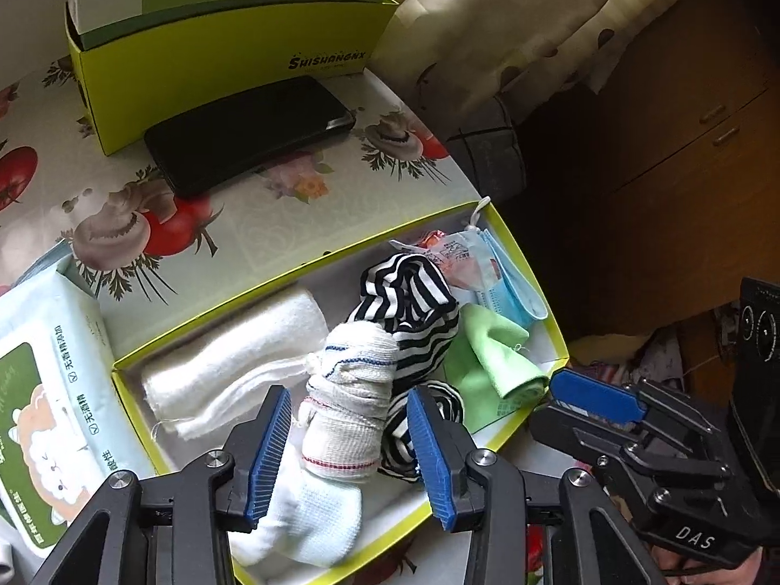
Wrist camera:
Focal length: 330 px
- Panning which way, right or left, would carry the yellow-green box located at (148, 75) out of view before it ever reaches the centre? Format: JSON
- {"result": "right"}
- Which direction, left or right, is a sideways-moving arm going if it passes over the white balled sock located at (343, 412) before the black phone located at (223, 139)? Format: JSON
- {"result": "left"}
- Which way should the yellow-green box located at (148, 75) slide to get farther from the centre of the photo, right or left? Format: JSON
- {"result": "left"}
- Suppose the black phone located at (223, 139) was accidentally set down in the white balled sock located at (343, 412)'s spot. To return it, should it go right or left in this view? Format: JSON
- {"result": "left"}
